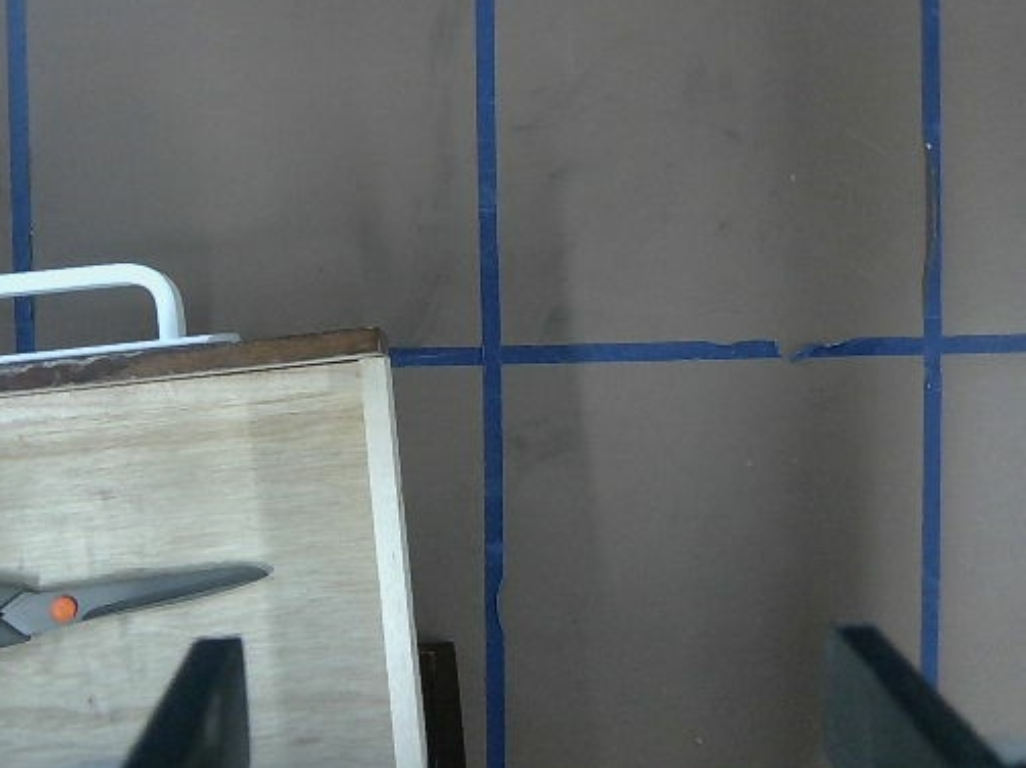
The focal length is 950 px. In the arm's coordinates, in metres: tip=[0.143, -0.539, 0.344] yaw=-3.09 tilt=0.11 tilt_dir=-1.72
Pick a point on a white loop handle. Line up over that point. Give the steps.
White loop handle: at (92, 276)
Going straight down, the gripper lands at: (470, 420)
Gap right in the image ≈ -0.144 m
Gap up in the image ≈ 0.074 m
Image right, in the arm's axes = (cos(yaw), sin(yaw)) = (cos(-3.09), sin(-3.09)) = (-0.999, -0.052)
Image up, in the arm's axes = (-sin(yaw), cos(yaw)) = (0.052, -0.999)
Move = gap right * image right + gap up * image up = -0.144 * (-0.999, -0.052) + 0.074 * (0.052, -0.999) = (0.148, -0.066) m
New position = tip + move = (0.143, -0.539) + (0.148, -0.066) = (0.291, -0.605) m
Length of the move = sqrt(0.148^2 + (-0.066)^2) = 0.162 m
Lined up before moving (within 0.02 m)? 0.162 >= 0.02, so no
